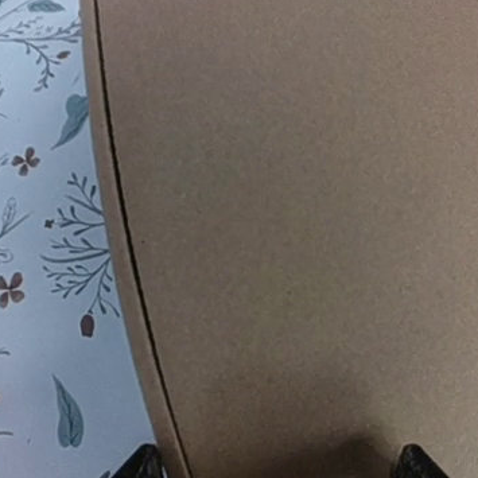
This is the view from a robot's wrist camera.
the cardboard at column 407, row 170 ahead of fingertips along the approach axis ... 5.4 cm
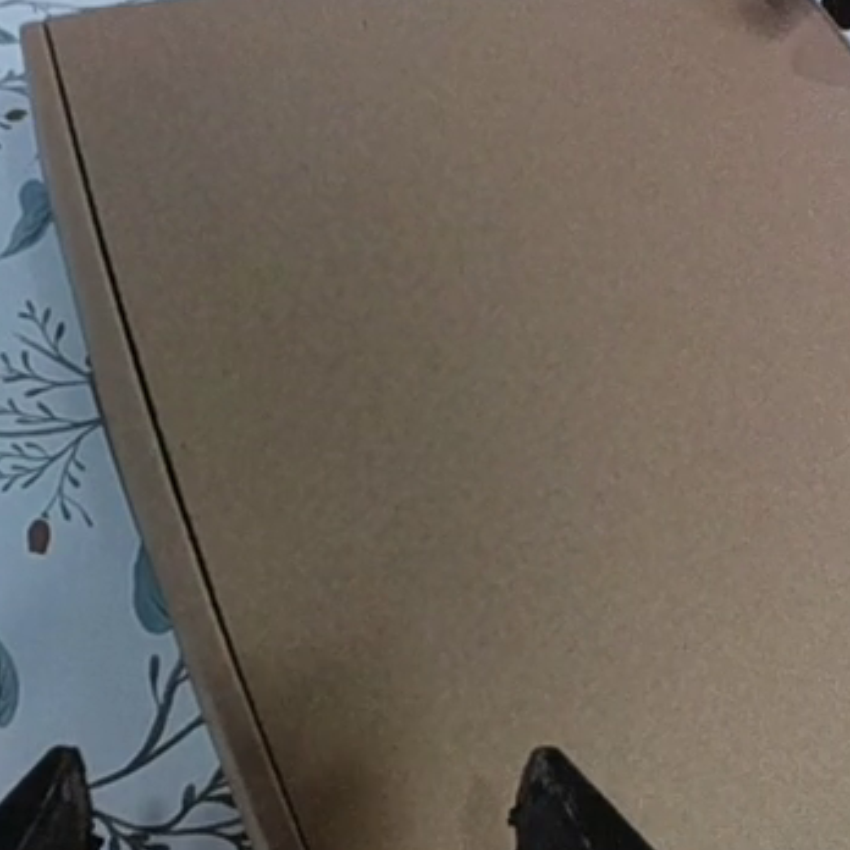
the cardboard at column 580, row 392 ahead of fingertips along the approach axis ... 7.3 cm
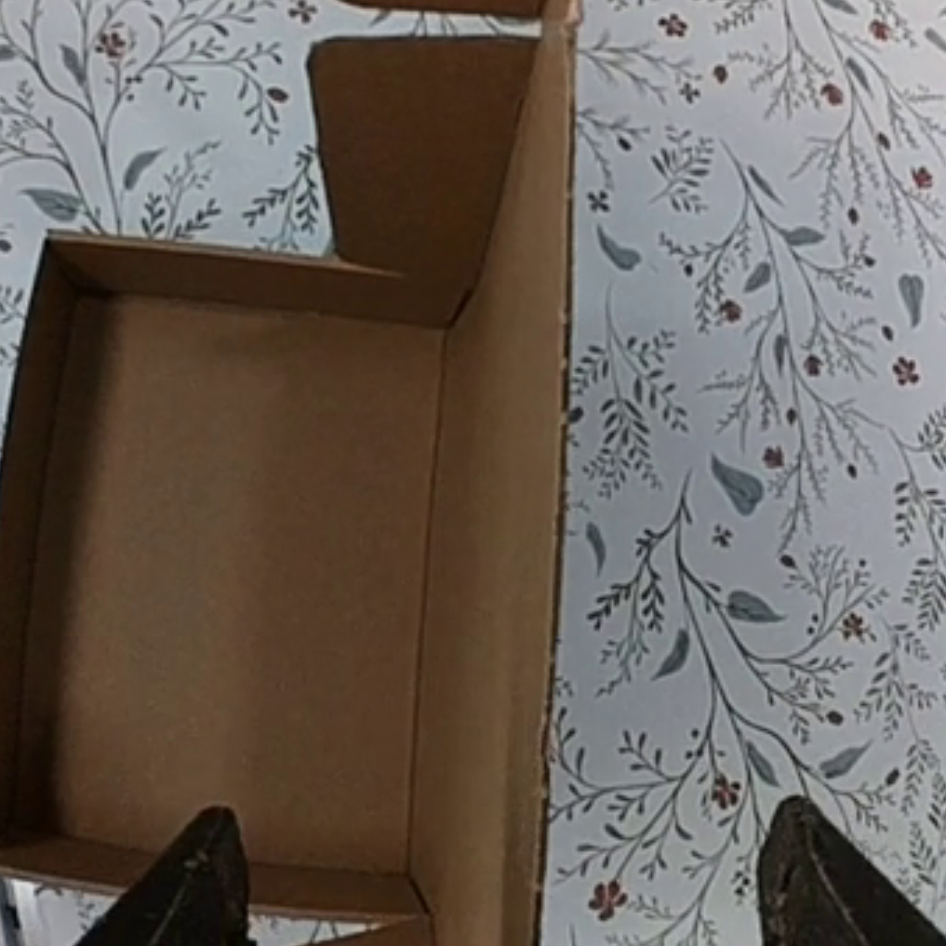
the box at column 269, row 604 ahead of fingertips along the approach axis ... 25.5 cm
